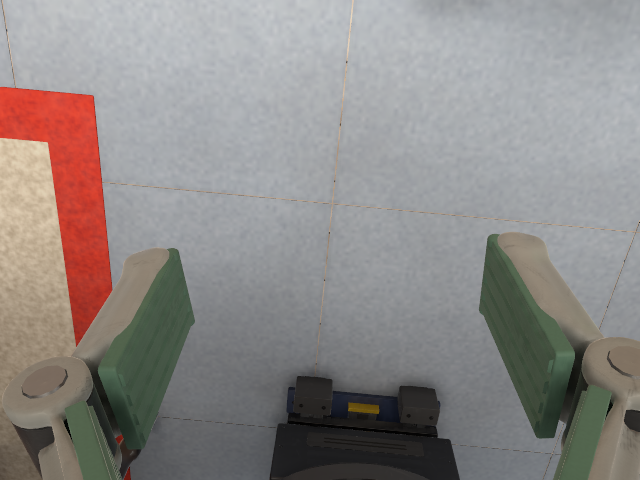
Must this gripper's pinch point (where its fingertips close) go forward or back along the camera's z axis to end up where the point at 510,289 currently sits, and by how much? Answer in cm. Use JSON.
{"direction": "back", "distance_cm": 1.9}

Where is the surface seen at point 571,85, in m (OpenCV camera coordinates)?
(0.369, -0.226, 0.767)

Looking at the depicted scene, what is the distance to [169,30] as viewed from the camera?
2.486 ft

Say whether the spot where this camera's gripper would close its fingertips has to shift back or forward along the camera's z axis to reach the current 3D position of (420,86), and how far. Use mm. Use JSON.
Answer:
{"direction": "forward", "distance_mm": 641}

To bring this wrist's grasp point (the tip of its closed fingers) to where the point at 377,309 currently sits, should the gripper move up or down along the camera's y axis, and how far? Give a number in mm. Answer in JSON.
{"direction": "down", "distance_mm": 111}

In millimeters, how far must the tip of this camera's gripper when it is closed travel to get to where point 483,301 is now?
40

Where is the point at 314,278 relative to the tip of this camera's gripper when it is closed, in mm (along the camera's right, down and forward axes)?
(-13, 54, 786)

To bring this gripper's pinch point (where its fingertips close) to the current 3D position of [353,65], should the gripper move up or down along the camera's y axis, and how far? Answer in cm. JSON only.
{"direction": "up", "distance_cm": 27.0}

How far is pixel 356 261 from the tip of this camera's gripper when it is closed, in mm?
771

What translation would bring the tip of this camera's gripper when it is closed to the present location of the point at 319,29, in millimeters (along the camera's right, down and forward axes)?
(-4, -315, 613)

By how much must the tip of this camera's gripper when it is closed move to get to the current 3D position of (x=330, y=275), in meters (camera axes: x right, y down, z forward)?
(0.015, 0.049, 0.782)

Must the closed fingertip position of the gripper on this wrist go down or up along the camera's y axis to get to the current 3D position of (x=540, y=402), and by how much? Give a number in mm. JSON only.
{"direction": "down", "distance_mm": 18}

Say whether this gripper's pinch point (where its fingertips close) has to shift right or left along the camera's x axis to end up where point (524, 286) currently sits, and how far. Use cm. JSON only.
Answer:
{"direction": "right", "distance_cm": 4.1}

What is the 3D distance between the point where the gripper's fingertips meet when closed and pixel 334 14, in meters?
0.690

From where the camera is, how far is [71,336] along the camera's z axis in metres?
0.993

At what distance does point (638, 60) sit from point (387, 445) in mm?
734

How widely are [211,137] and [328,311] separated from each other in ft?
1.206

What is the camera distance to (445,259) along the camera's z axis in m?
0.896

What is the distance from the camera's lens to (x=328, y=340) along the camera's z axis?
976 millimetres

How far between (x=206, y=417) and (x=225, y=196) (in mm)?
486
